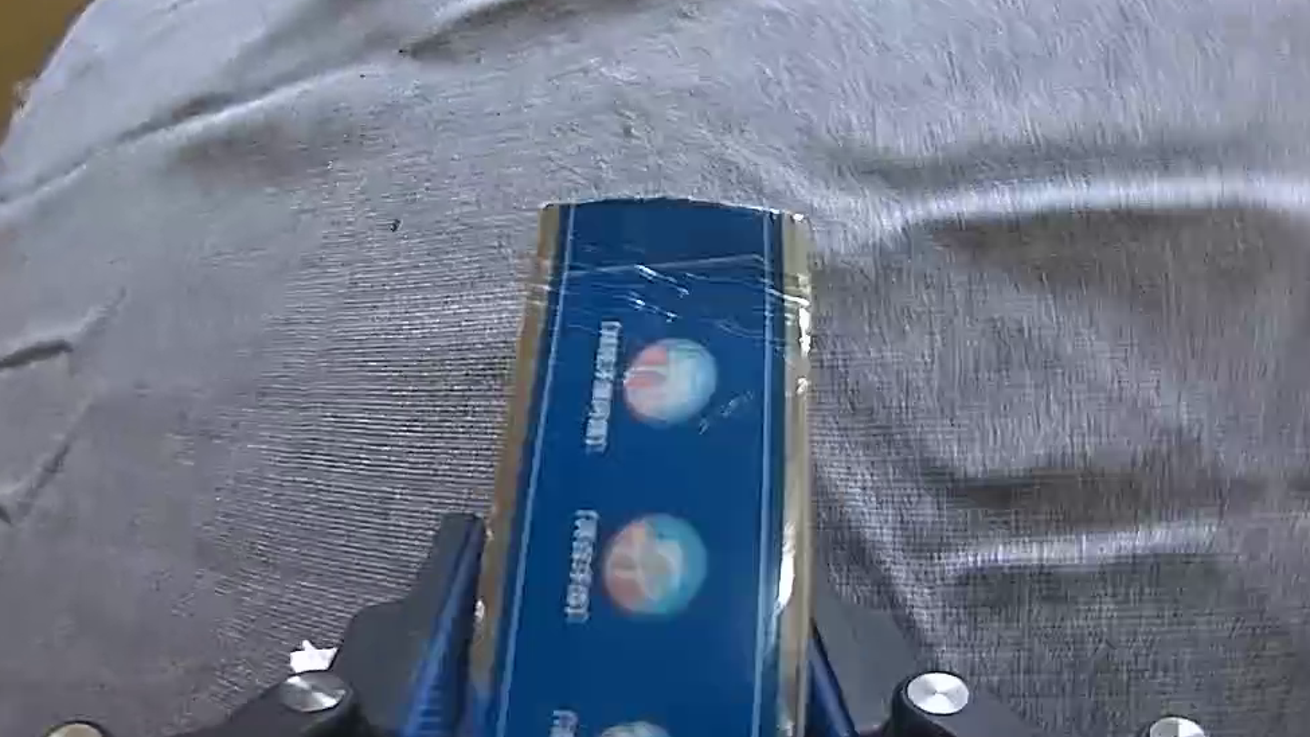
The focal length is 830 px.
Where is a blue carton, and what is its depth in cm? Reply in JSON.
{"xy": [642, 635], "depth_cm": 8.8}
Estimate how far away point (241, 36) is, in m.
0.33
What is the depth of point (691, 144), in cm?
18.5
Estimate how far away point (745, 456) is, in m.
0.10
